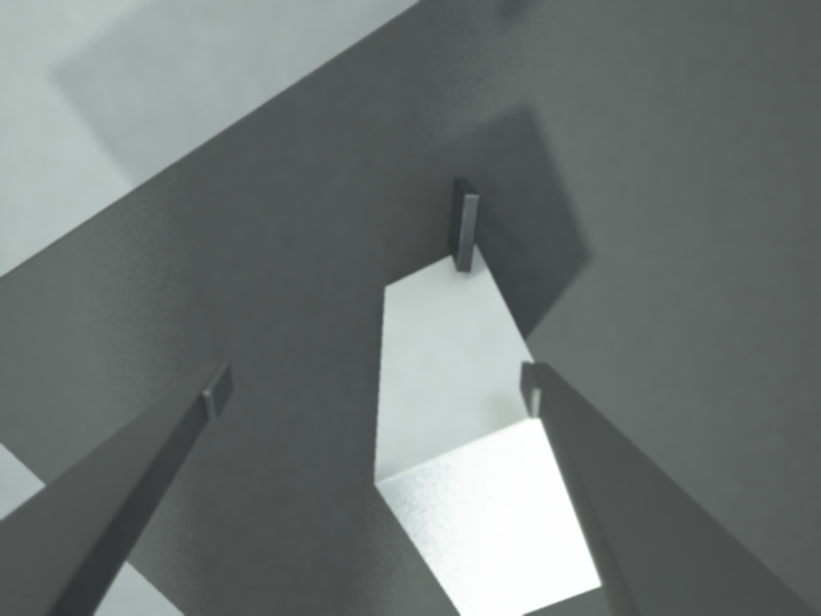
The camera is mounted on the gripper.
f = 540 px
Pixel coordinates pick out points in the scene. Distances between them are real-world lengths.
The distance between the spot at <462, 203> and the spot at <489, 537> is 16.8cm.
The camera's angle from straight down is 22°.
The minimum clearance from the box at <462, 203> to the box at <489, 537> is 0.4cm.
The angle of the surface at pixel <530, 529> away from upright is 90°.
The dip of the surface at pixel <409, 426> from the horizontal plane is 90°.
